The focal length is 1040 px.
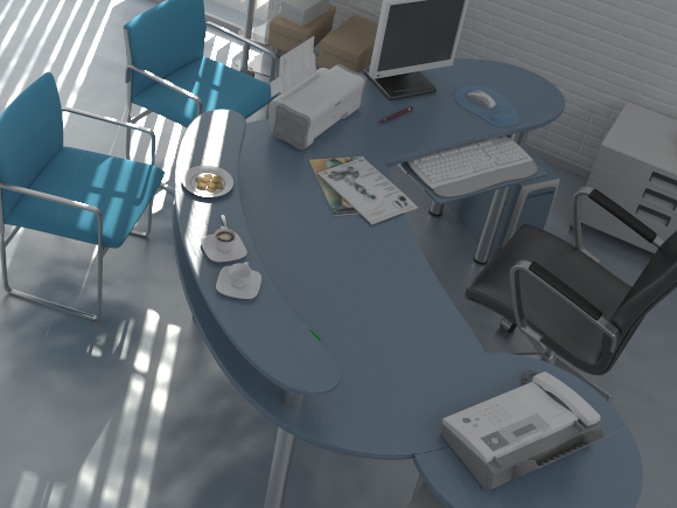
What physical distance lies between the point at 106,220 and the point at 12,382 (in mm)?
656

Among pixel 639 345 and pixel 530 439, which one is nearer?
pixel 530 439

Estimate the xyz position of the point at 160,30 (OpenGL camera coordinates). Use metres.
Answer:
(-0.77, 0.96, -4.37)

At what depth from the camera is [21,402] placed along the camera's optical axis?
357cm

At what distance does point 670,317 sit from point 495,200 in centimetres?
90

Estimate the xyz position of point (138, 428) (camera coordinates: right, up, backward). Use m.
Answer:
(-0.69, -0.59, -3.57)

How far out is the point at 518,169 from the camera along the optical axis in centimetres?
382

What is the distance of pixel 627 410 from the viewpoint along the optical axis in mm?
3988

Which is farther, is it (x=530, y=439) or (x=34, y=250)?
(x=34, y=250)

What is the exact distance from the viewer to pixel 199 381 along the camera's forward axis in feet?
12.4

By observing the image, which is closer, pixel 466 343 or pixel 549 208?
pixel 466 343

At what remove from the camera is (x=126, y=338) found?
386cm

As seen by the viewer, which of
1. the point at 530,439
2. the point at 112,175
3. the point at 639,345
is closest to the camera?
the point at 530,439

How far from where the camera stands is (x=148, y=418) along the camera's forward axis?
3608 mm

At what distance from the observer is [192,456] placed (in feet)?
11.6

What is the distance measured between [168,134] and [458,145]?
63.6 inches

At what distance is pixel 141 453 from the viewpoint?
3.50m

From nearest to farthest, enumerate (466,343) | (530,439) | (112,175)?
(530,439) → (466,343) → (112,175)

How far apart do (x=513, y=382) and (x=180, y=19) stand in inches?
92.7

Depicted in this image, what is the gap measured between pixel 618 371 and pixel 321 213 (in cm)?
149

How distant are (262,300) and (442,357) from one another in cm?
55

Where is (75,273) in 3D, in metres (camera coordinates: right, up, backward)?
(-1.04, -0.08, -4.07)

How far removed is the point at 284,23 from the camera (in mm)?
4932
